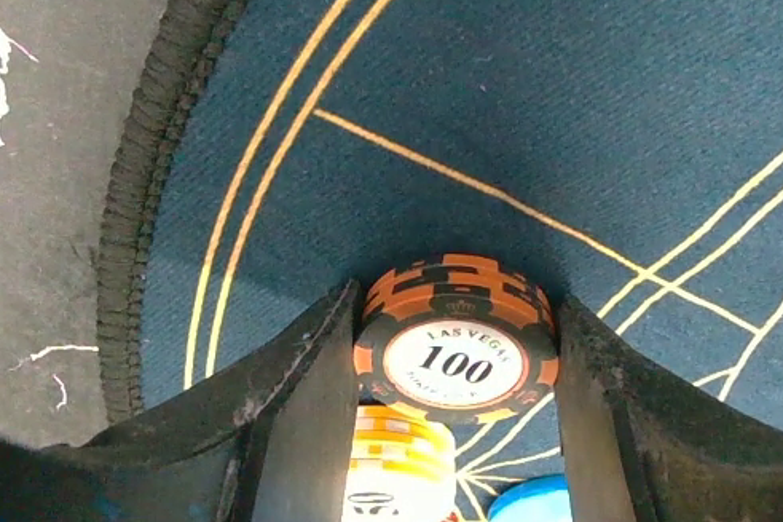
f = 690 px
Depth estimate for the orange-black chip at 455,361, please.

about 13.2 centimeters

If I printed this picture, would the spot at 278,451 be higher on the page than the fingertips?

no

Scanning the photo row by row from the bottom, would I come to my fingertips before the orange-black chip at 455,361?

no

